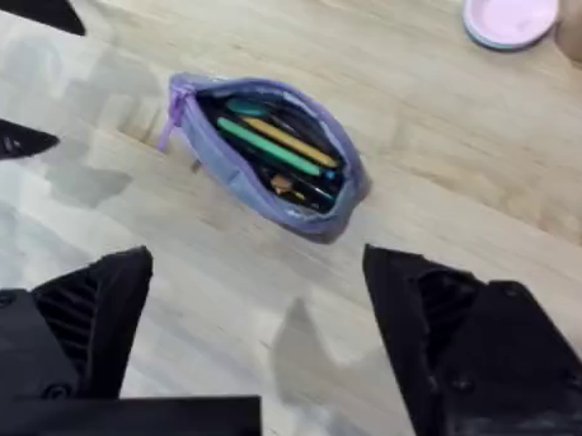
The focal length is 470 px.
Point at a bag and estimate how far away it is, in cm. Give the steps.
Pixel: (308, 201)
Endpoints: (233, 191), (297, 91)
Apparent span = sqrt((297 - 233)^2 + (191 - 91)^2) = 119 px
Actual span: about 10.0 cm
Depth = focal length * actual span / apparent span = 470 * 10.0 / 119 = 39.5 cm
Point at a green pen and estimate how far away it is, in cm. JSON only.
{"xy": [231, 127], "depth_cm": 45.2}
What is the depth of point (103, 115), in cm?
54.7
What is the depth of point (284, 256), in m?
0.460
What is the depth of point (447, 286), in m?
0.147
